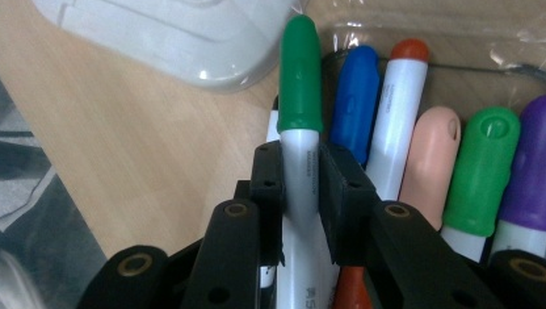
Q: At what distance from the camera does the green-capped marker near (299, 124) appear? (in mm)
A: 95 mm
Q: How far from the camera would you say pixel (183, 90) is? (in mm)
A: 158 mm
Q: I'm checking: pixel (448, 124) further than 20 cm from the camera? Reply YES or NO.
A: NO
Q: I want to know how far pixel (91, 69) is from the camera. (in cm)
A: 17.4 cm
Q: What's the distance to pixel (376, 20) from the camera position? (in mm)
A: 129 mm
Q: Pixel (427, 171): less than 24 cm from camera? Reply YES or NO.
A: YES
